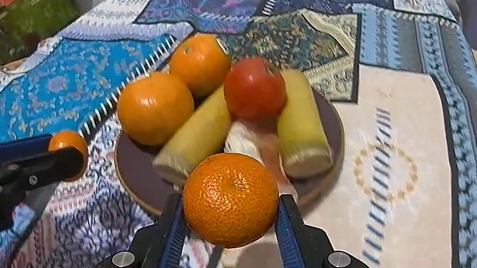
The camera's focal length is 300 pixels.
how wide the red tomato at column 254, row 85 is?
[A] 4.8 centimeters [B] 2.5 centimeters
A
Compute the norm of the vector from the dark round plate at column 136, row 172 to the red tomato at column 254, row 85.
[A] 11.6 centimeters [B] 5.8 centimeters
A
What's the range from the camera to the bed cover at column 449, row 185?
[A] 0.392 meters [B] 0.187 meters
B
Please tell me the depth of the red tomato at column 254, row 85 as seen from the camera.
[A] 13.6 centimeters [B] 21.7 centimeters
B
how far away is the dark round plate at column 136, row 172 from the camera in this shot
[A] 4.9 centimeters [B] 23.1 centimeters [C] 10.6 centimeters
B
